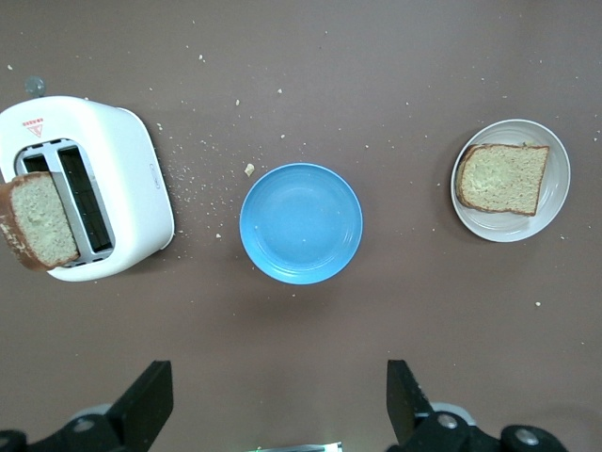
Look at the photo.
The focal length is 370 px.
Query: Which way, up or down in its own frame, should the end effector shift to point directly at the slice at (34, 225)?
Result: Up
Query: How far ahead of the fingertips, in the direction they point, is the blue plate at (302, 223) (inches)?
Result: 17.5 in
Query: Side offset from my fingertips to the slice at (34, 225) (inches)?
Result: Left: 10.9 in
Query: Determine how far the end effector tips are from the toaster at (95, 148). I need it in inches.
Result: 15.0 in
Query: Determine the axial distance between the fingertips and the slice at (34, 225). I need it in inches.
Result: 8.8 in
